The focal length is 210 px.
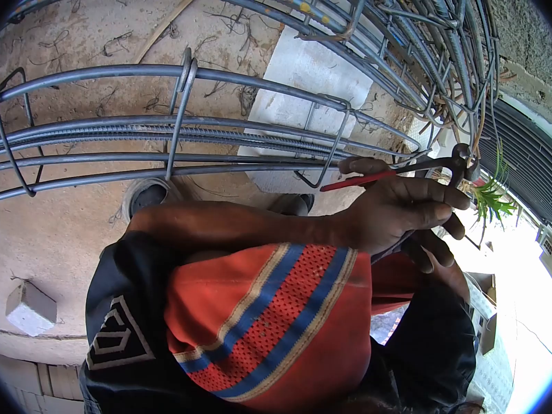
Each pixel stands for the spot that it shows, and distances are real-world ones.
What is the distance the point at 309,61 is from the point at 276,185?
0.717ft

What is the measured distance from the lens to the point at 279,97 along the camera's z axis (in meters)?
0.283

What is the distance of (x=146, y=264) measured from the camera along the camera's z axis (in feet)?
0.463

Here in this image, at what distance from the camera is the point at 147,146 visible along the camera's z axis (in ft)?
0.930

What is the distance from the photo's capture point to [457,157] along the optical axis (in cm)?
13.4

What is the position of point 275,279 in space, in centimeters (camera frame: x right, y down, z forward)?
(0.0, 3.3, 9.2)

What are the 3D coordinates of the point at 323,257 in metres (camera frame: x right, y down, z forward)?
(0.022, 0.024, 0.097)

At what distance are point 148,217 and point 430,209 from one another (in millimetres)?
259

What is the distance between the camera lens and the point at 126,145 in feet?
0.865

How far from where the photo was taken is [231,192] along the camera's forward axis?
43.5cm

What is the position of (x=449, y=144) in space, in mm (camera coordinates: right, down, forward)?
(1047, -373, 921)

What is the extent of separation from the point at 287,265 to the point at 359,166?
0.546 ft

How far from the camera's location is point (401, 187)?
6.22 inches

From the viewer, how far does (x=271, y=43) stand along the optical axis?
0.281 metres

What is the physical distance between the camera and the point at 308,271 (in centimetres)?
9.4
